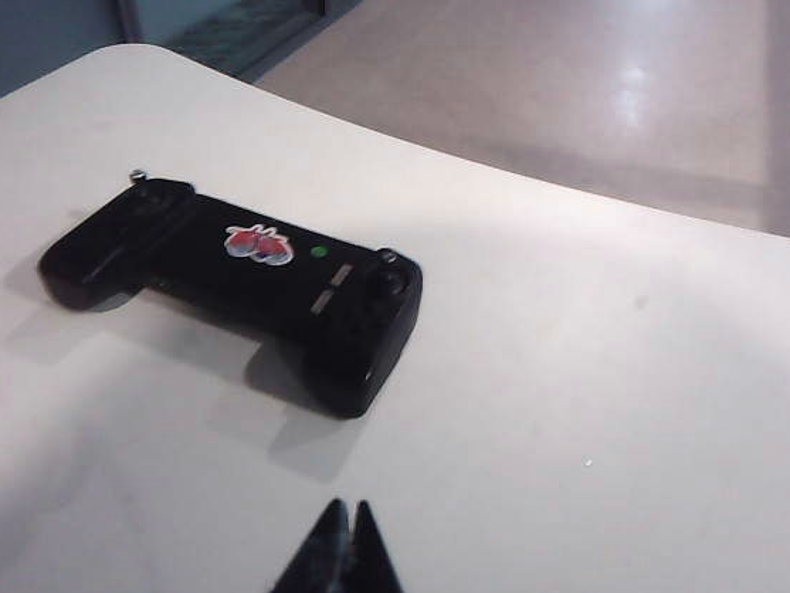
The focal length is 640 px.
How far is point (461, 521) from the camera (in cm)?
31.9
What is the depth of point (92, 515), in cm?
31.0
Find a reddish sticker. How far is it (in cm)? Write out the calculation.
Location: (260, 243)
Edges: (228, 236), (292, 250)
Span in pixels = sqrt((292 - 228)^2 + (250 - 236)^2) = 66 px
Physical span ≈ 4.3 cm
Depth = focal length * physical span / span in pixels = 640 * 4.3 / 66 = 41.7 cm
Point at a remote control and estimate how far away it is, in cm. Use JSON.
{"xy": [338, 297], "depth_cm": 37.5}
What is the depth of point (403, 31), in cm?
243.0
